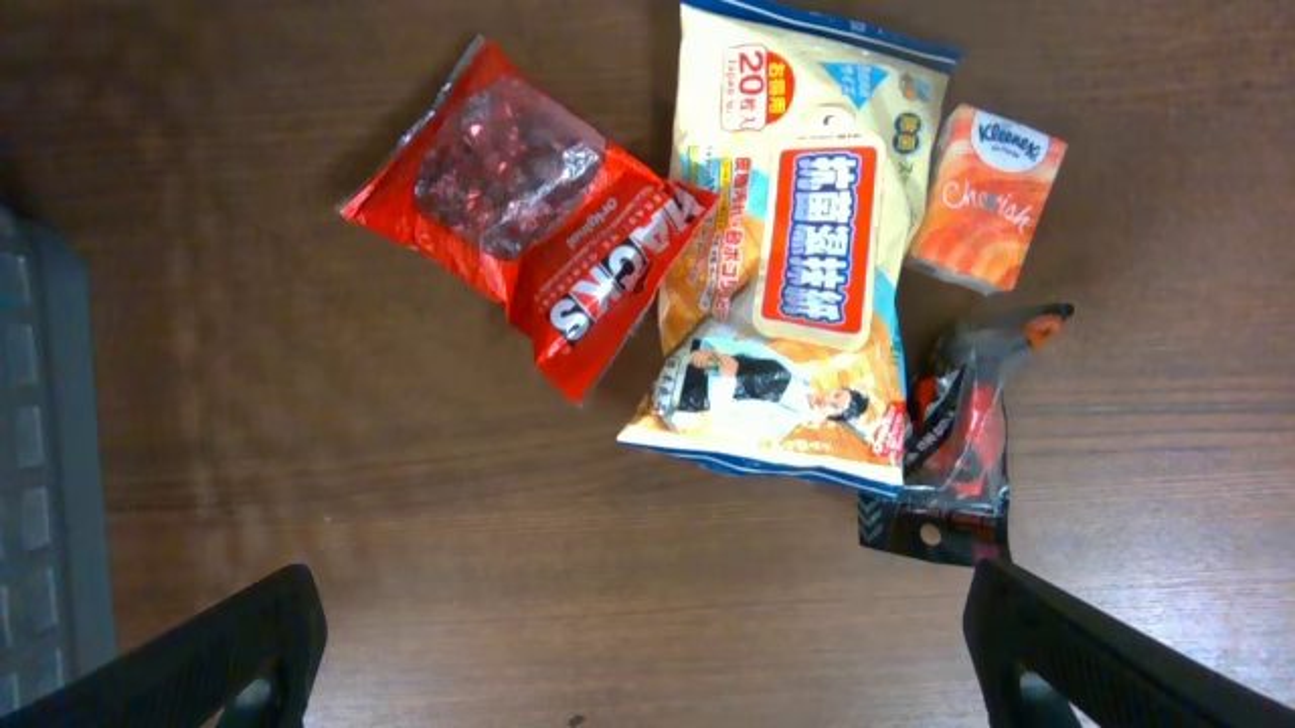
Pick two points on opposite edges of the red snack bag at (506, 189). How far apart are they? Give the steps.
Actual span ~ 13.5 cm
Opposite edges: (422, 122), (648, 302)
Span in the image = sqrt((648 - 422)**2 + (302 - 122)**2) = 289 px
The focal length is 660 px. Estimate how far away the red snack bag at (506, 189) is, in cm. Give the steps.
Depth = focal length * actual span / span in the image = 660 * 13.5 / 289 = 30.8 cm
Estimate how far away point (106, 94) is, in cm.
33.9
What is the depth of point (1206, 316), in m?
0.327
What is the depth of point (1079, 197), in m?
0.328
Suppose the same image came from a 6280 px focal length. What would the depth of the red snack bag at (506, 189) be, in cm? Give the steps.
Depth = focal length * actual span / span in the image = 6280 * 13.5 / 289 = 293.4 cm
